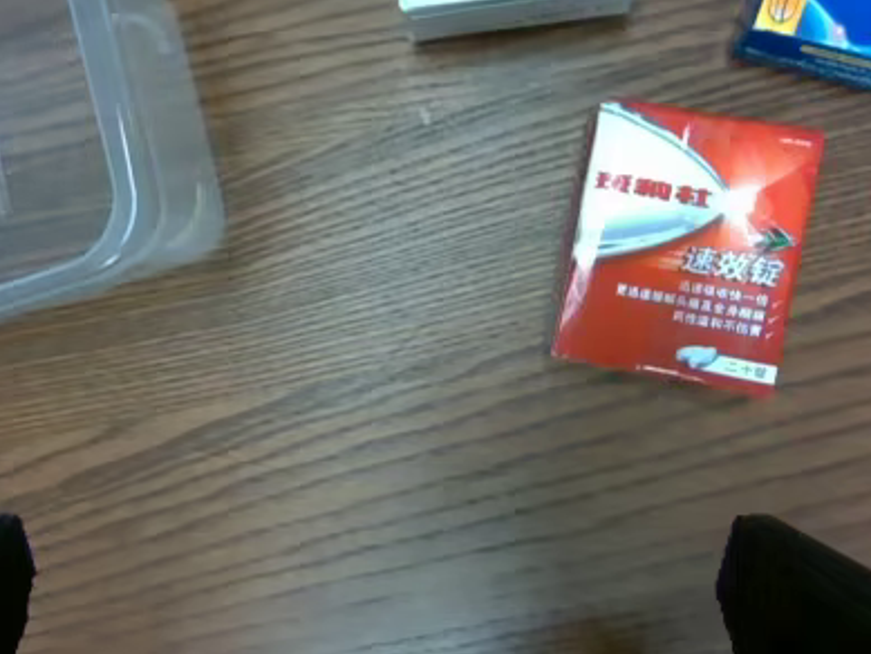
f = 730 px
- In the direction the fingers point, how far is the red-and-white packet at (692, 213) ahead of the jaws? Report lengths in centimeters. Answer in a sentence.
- In the pointing direction, the distance still to close between the jaws and the red-and-white packet at (692, 213) is 15.2 centimeters.
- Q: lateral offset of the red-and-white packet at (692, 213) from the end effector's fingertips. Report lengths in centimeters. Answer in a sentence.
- In the left-right direction, the red-and-white packet at (692, 213) is displaced from the claw by 10.5 centimeters right.
